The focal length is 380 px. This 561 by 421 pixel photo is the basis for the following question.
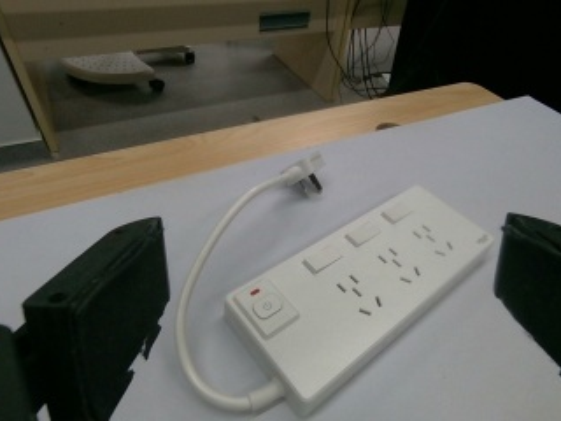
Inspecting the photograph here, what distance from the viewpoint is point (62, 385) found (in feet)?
0.201

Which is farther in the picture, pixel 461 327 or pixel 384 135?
pixel 384 135

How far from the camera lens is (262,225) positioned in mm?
338

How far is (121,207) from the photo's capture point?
340 millimetres

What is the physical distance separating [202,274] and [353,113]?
346mm

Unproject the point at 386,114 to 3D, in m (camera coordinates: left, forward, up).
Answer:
(-0.152, 0.537, 0.136)

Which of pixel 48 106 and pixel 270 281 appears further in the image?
pixel 48 106

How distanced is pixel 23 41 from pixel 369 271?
133.3 centimetres

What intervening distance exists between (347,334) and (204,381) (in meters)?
0.095

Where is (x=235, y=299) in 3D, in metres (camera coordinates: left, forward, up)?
(0.029, 0.251, -0.058)

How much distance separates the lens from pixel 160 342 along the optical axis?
0.254m

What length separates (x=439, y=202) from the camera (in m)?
0.340

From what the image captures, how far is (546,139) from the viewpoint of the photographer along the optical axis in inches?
19.07

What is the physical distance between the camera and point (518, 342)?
0.890 feet

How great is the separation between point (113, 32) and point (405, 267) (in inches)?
52.05

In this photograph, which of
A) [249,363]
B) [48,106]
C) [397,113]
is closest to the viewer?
[249,363]

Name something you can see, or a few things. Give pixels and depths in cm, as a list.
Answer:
- power strip (358,285): 26.7 cm

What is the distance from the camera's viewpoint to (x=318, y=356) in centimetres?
22.8
